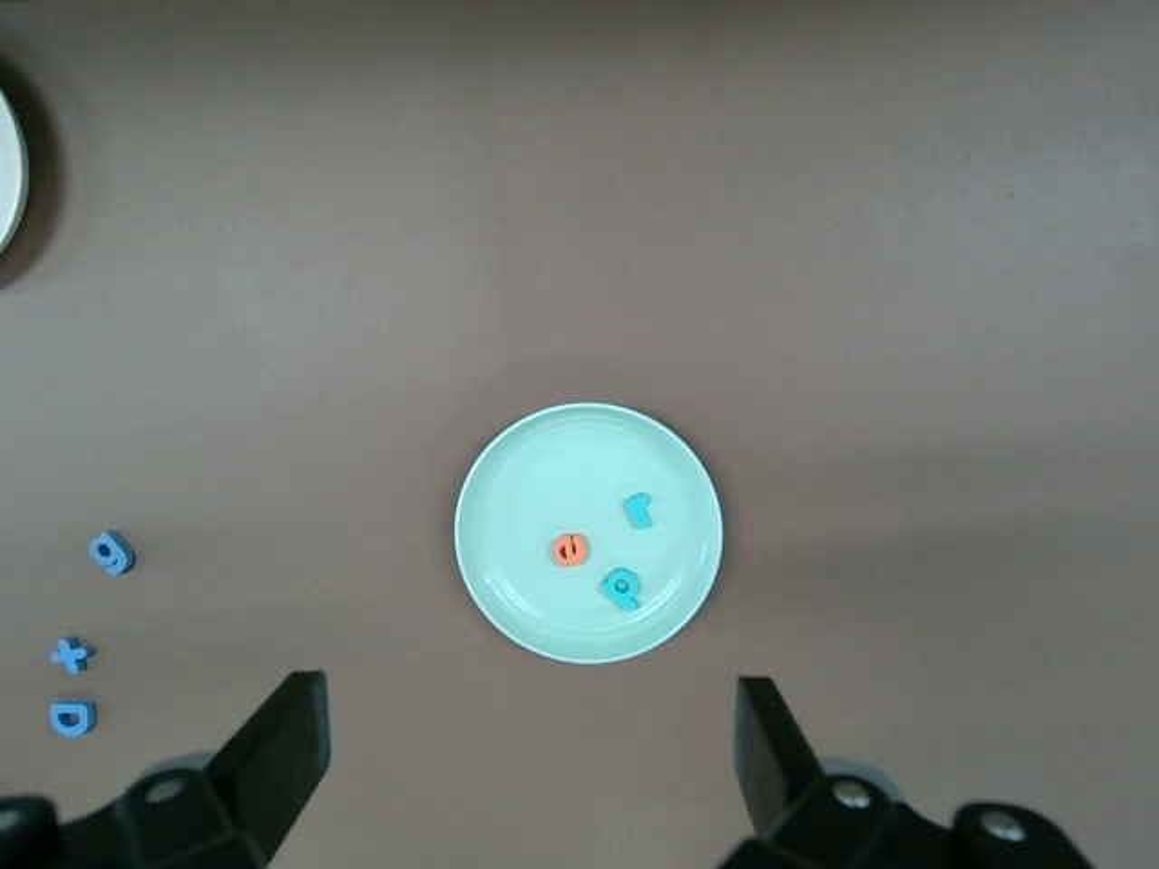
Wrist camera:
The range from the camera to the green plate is 54.0 cm.
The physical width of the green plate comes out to 19.9 cm.
